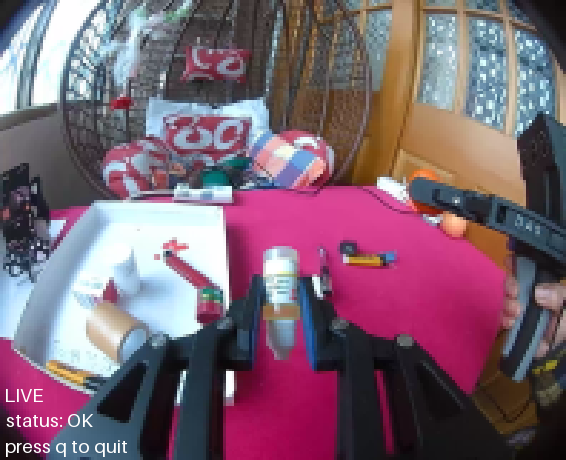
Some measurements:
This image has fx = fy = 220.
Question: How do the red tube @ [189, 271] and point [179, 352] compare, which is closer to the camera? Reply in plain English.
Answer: point [179, 352]

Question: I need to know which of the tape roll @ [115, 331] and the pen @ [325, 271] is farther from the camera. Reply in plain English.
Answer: The pen lies farther out.

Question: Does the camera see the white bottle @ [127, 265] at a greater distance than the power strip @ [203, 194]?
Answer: no

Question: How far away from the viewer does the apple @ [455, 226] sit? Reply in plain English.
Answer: Depth: 45.3 centimetres.

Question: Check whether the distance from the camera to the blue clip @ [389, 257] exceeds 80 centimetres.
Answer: no

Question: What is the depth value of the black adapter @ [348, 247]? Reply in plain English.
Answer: Roughly 33.3 centimetres.

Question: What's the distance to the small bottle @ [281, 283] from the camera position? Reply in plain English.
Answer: Looks like 10.7 centimetres.

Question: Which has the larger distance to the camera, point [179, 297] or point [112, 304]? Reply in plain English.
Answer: Point [179, 297] is deeper.

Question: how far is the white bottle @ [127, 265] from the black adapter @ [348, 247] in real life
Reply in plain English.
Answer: They're about 30.7 centimetres apart.

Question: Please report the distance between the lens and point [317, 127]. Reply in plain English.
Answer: Its depth is about 80.9 centimetres.

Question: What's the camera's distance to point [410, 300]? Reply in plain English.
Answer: About 28.2 centimetres from the camera.

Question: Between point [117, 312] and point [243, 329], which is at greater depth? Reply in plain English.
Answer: The more distant is point [117, 312].

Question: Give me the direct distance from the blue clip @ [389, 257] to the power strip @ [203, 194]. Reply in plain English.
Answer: 37.6 centimetres

